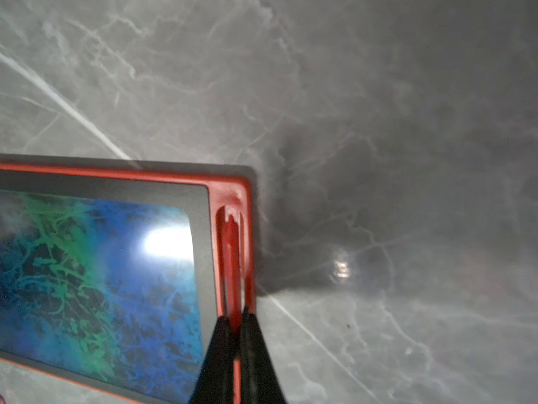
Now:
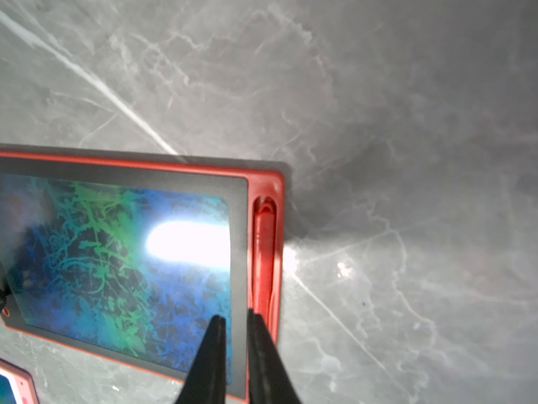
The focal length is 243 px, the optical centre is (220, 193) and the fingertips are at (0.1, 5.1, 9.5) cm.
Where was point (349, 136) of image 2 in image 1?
[323, 134]
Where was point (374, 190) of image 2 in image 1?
[355, 198]
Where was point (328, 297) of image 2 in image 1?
[308, 319]
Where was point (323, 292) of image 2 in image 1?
[302, 313]
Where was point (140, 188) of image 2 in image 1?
[91, 198]
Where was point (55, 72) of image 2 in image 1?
out of view
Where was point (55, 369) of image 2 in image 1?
[26, 392]
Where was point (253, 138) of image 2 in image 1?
[213, 139]
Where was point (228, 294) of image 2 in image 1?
[197, 315]
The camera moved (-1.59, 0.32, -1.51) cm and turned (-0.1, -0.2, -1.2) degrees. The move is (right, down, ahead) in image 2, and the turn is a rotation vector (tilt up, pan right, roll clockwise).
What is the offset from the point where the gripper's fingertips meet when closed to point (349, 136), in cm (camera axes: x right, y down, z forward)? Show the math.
Same point in image 1: (323, 134)
Lens distortion: small
With the camera's turn undone = (323, 134) rotated by (0.1, 0.2, 1.2) degrees = (325, 136)
Parallax in x = 325 − 349 = -24 px
Pixels from centre = 325 − 220 = 105 px
Depth = (focal length × move right − pixels from centre × move ahead) ÷ parallax = (243 × (-1.59) − 105 × (-1.51)) ÷ (-24) = (-386.37 − (-158.55)) ÷ (-24) = -227.82 ÷ (-24) = 9.5 cm
Right of the camera = (x − centre x) × depth ÷ focal length = (349 − 220) × 9.5 ÷ 243 = 5.0 cm
Down from the camera = (y − centre y) × depth ÷ focal length = (136 − 193) × 9.5 ÷ 243 = -2.2 cm
Offset = (right, down, depth) − fingertips = (5.0, -2.2, 9.5) − (0.1, 5.1, 9.5) = (4.9, -7.3, 0.0) cm
Is that point where the fingertips would close? no
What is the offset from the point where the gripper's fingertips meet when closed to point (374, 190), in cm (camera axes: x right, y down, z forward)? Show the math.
Same point in image 1: (355, 198)
Lens distortion: small
With the camera's turn undone = (355, 198) rotated by (0.1, 0.2, 1.2) degrees = (356, 200)
Parallax in x = 356 − 374 = -18 px
Pixels from centre = 356 − 220 = 136 px
Depth = (focal length × move right − pixels from centre × move ahead) ÷ parallax = (243 × (-1.59) − 136 × (-1.51)) ÷ (-18) = (-386.37 − (-205.36)) ÷ (-18) = -181.01 ÷ (-18) = 10.1 cm
Right of the camera = (x − centre x) × depth ÷ focal length = (374 − 220) × 10.1 ÷ 243 = 6.4 cm
Down from the camera = (y − centre y) × depth ÷ focal length = (190 − 193) × 10.1 ÷ 243 = -0.1 cm
Offset = (right, down, depth) − fingertips = (6.4, -0.1, 10.1) − (0.1, 5.1, 9.5) = (6.3, -5.2, 0.6) cm
Is that point where the fingertips would close? no
